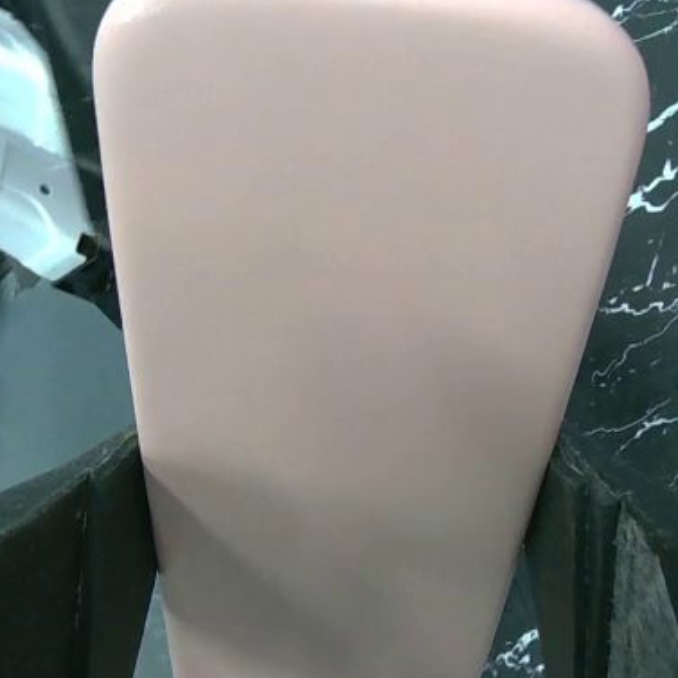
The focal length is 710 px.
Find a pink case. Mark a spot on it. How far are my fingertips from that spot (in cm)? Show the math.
Where the fingertips would meet: at (351, 424), depth ≈ 14.9 cm
Pink case: at (371, 157), depth ≈ 8.6 cm
Forward = object depth − fingertip depth = 8.6 − 14.9 = -6.3 cm
Right of the fingertips ≈ 0.6 cm
Down from the fingertips ≈ -4.0 cm
Distance = √(forward² + right² + down²) = √((-6.3)² + 0.6² + (-4.0)²) = 7.5 cm
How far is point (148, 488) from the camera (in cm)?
12.1
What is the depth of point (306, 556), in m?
0.128
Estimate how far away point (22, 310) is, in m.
0.805
